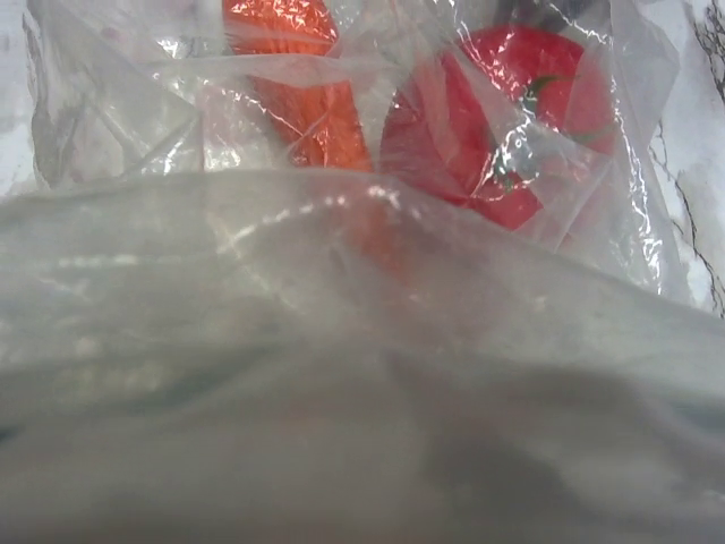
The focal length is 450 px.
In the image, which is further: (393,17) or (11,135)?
(393,17)

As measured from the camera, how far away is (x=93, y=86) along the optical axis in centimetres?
17.1

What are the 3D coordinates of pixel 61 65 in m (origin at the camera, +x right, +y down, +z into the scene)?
(-0.118, -0.081, 0.170)

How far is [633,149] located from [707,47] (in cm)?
8.1

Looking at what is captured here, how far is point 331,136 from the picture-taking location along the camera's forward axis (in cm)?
17.1

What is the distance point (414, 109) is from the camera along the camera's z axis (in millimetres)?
173

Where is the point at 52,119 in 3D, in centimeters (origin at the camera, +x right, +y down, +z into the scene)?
(-12.1, -6.0, 16.9)

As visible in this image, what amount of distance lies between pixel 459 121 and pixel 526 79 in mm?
30

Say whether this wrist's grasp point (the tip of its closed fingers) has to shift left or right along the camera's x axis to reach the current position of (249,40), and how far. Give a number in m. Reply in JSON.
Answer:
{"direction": "left", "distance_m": 0.039}

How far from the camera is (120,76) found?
0.173m

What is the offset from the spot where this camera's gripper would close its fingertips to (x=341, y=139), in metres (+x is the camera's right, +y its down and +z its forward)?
(-0.003, -0.072, 0.023)

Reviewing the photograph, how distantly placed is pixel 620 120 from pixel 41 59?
24.9 cm

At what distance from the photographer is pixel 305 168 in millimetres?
176

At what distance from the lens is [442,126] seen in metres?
0.167

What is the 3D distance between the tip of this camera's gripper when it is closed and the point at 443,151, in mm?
76

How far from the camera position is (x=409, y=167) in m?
0.170

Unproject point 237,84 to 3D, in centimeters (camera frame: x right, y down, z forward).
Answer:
(-5.1, -7.6, 17.6)

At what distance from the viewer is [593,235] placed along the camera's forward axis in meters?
0.195

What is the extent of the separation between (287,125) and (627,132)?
6.36 inches

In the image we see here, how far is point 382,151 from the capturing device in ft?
0.578

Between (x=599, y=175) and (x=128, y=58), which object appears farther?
(x=599, y=175)

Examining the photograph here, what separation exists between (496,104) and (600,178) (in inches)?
2.74

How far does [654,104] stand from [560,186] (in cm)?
9.2
